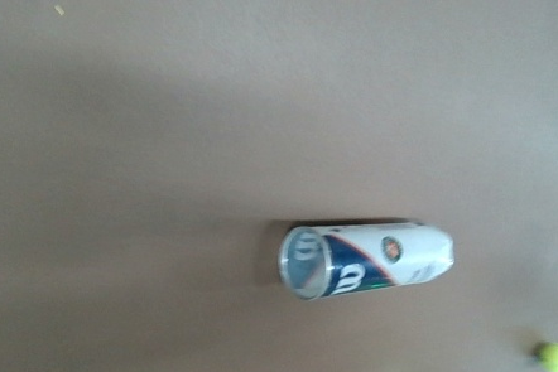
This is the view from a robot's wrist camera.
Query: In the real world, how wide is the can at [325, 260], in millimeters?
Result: 69 millimeters.
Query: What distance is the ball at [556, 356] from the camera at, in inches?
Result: 42.1 inches.
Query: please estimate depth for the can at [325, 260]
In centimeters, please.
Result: 47.5 centimeters.
